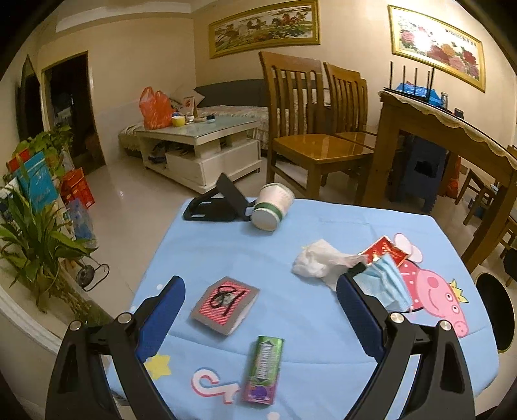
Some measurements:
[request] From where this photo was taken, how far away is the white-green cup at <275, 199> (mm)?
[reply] About 358 mm from the camera.
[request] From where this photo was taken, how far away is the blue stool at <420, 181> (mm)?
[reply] About 1100 mm from the camera.
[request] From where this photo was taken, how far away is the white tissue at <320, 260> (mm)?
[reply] About 288 mm from the camera.
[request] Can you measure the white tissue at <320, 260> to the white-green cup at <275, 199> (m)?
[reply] That's roughly 0.137 m.
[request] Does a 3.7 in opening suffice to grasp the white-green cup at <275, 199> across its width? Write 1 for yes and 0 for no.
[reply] 1
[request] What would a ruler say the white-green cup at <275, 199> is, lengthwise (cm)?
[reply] My estimate is 9.5 cm.
